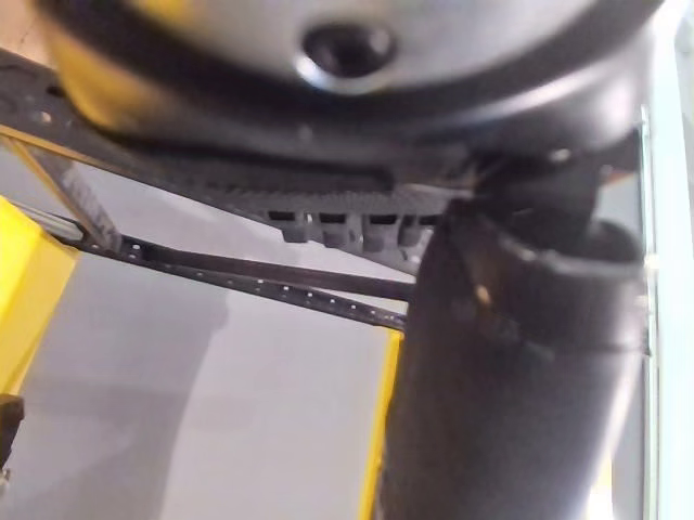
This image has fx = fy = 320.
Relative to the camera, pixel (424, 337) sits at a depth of 0.062 m.
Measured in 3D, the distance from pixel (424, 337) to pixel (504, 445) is 0.022 m.
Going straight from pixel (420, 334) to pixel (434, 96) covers 0.041 m.
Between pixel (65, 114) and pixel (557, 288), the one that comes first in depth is pixel (557, 288).
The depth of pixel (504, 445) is 0.055 m.
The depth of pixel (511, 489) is 0.056 m.
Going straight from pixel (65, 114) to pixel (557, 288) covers 0.230 m.
